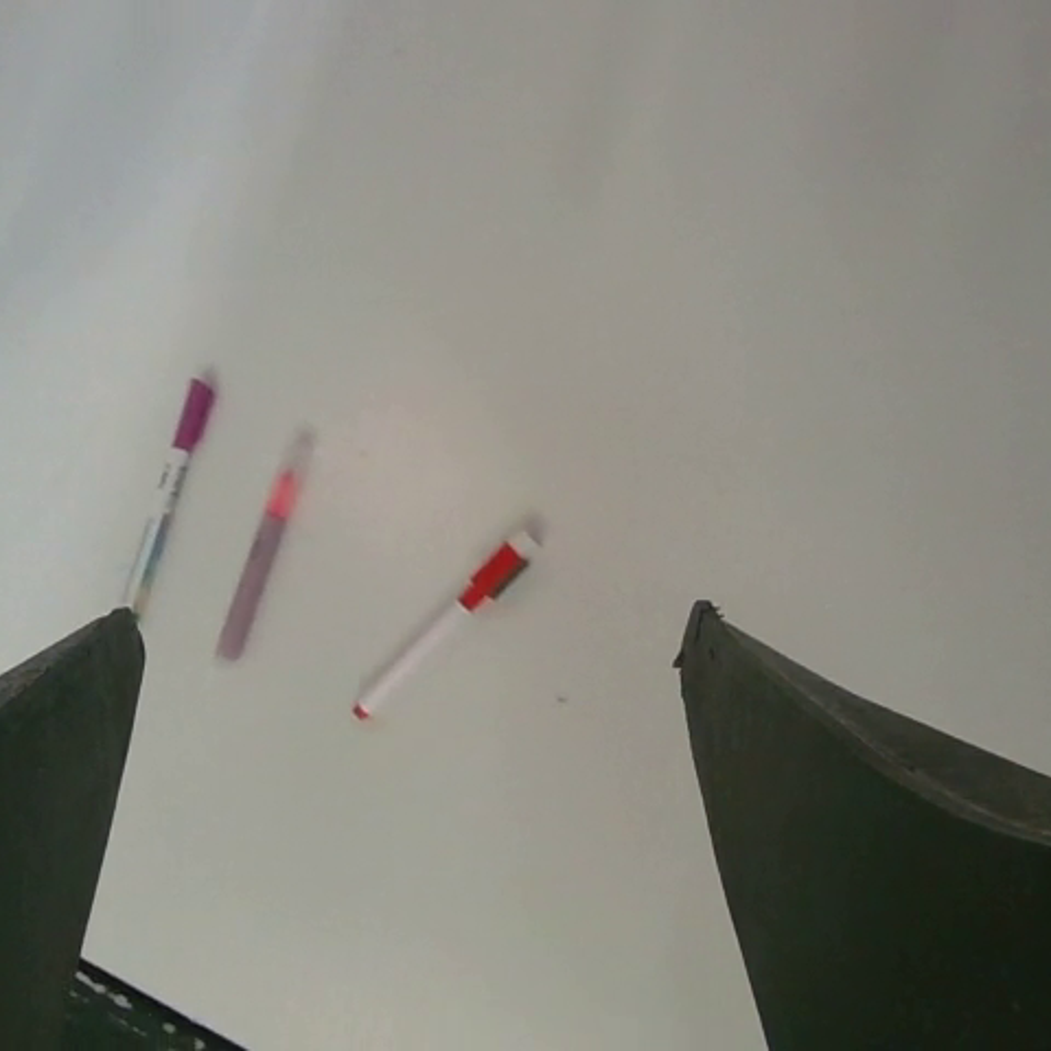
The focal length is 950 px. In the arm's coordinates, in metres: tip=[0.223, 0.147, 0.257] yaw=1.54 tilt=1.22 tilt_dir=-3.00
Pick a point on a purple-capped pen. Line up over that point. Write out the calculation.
Purple-capped pen: at (202, 393)
Where the gripper would land: (692, 735)
Error right in the image ≈ -0.252 m
Error up in the image ≈ 0.195 m
Image right, in the arm's axes = (cos(yaw), sin(yaw)) = (cos(1.54), sin(1.54)) = (0.031, 1.000)
Image up, in the arm's axes = (-sin(yaw), cos(yaw)) = (-1.000, 0.031)
Move = error right · image right + error up · image up = -0.252 · (0.031, 1.000) + 0.195 · (-1.000, 0.031) = (-0.203, -0.246) m
Goal = tip + move = (0.223, 0.147) + (-0.203, -0.246) = (0.020, -0.099) m
Distance to move = √((-0.203)² + (-0.246)²) = 0.319 m
Lined up before moving (within 0.02 m)? 0.319 ≥ 0.02, so no
